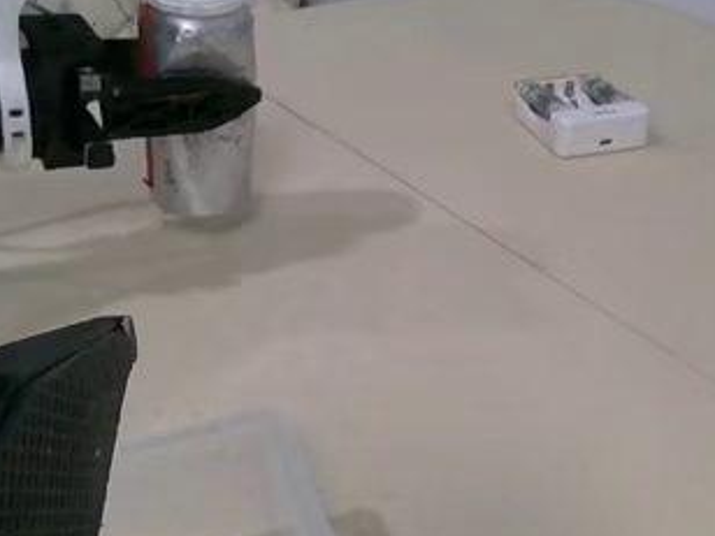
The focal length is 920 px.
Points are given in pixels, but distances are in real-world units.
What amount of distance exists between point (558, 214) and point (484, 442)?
18.9cm

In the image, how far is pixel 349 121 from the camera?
61.1 cm

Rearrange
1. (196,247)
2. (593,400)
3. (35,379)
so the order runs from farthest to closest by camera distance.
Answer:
(196,247) > (593,400) > (35,379)

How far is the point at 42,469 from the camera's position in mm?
77

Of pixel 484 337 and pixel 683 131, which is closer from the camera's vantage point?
pixel 484 337

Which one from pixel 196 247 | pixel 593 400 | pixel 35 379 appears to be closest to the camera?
pixel 35 379

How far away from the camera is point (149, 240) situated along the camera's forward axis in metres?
0.48

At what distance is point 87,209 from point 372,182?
161 mm

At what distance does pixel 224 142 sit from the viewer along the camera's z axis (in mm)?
439

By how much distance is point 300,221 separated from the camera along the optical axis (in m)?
0.50

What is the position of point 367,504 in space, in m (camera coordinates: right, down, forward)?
(0.004, 0.083, 0.323)

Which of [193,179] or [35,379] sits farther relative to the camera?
[193,179]

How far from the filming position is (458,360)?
1.285 ft

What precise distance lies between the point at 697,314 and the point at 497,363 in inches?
4.01

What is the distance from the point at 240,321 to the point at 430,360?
0.299 feet

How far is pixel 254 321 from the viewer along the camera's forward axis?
0.42 m

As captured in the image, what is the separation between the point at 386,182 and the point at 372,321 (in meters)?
0.14

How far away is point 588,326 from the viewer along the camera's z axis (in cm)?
41.2

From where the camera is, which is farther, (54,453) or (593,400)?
(593,400)

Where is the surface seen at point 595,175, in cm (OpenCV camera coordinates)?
(14.0, -5.5, 53.7)

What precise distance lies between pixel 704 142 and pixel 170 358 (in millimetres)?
366

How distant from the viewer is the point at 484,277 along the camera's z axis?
1.470 feet

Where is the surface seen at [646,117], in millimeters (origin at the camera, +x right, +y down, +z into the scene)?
(177, -93, 558)
